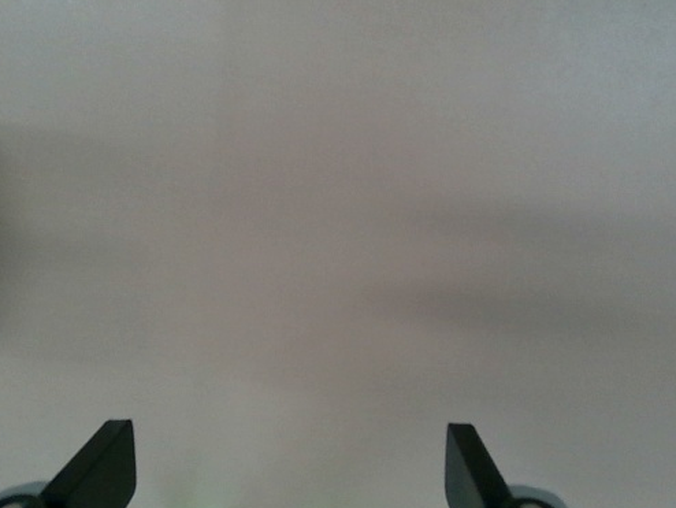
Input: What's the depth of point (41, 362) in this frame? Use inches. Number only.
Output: 23.5
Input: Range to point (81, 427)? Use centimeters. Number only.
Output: 63.0
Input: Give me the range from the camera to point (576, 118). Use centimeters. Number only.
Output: 52.6
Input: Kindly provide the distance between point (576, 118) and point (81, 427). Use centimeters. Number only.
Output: 65.2
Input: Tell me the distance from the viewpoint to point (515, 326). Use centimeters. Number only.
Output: 60.1
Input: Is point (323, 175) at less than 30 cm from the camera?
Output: no
